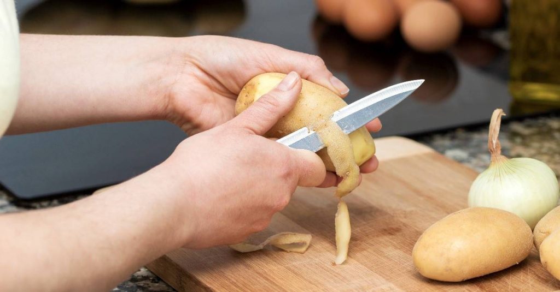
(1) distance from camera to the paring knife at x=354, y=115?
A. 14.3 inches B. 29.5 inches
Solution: B
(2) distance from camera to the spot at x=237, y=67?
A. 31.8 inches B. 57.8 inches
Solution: A
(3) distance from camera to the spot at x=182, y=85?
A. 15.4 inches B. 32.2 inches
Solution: B
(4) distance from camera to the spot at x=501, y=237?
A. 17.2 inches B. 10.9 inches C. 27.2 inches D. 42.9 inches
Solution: C
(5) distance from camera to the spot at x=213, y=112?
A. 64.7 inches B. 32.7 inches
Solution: B
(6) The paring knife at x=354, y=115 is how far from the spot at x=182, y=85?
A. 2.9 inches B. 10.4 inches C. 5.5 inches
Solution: C
